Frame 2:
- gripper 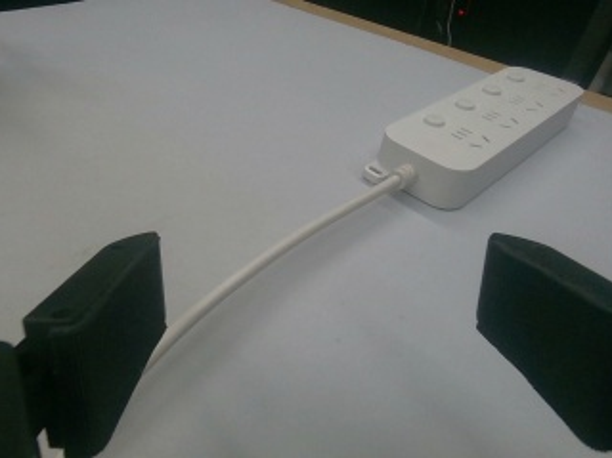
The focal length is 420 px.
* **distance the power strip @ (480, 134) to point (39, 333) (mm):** 291
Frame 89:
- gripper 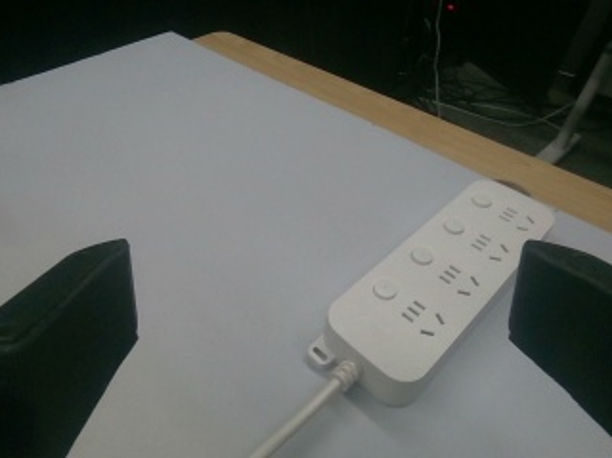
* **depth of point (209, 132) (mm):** 450
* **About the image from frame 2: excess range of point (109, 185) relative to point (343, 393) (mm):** 88
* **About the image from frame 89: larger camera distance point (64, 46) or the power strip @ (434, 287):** point (64, 46)
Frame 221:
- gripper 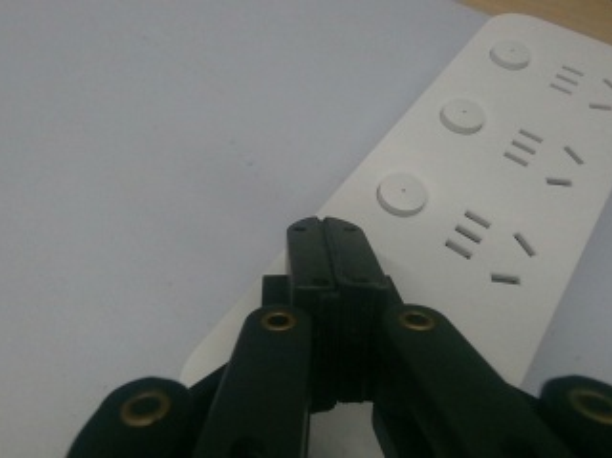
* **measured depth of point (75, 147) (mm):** 169
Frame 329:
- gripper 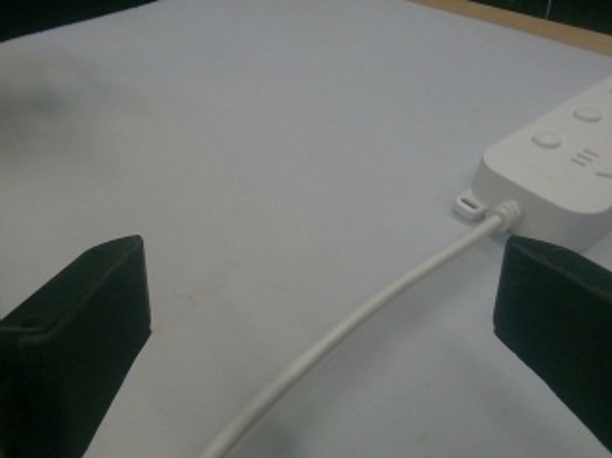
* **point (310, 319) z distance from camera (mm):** 204
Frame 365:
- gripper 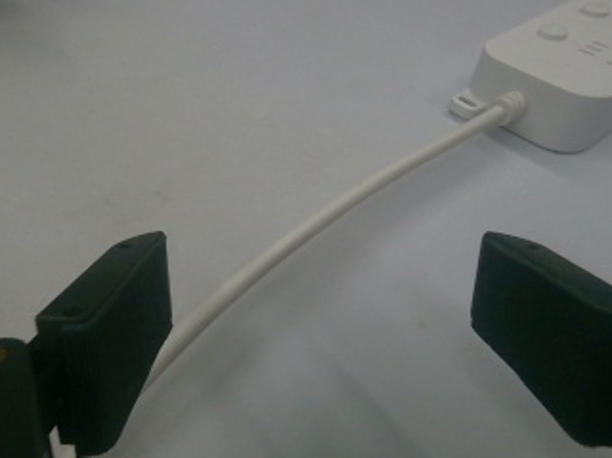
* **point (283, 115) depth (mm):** 229
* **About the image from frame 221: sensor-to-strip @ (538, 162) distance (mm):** 138
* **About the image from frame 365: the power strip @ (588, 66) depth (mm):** 206
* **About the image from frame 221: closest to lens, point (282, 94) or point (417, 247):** point (417, 247)
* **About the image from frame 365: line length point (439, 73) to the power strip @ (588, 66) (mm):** 78
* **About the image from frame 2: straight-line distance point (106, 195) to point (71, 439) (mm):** 220
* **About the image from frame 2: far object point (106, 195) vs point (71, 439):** point (106, 195)
